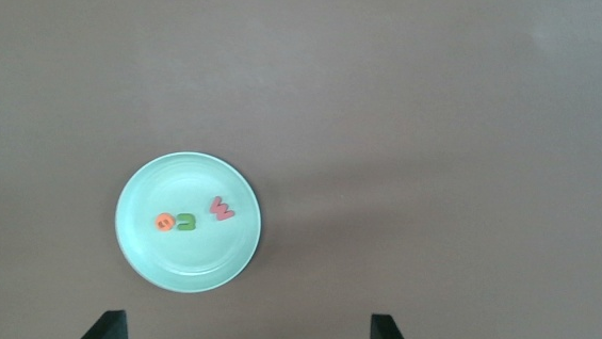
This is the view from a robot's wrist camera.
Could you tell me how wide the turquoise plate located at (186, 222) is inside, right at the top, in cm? 18.6cm
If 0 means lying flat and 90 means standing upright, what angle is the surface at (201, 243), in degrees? 2°
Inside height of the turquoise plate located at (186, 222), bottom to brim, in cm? 2.0cm
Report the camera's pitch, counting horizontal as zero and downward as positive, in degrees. 82°
